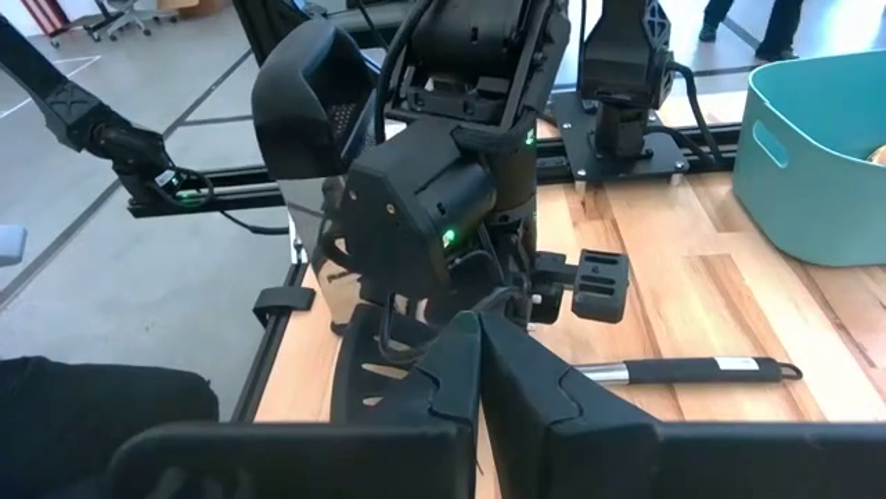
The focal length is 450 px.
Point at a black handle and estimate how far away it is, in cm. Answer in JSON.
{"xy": [712, 369], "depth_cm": 32.8}
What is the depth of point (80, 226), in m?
2.13
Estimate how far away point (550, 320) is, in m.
0.32
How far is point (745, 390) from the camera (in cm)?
33.1
